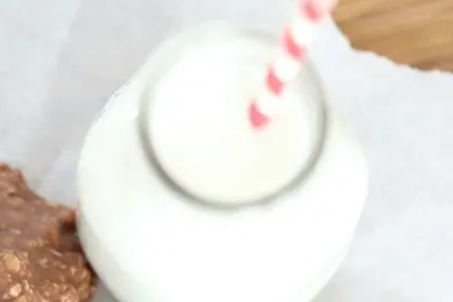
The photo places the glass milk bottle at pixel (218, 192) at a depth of 35.0 centimeters.
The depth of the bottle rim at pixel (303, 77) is 35.1 centimeters.
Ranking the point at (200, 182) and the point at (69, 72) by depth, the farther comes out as the point at (69, 72).
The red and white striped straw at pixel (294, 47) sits 31.6 centimeters from the camera.
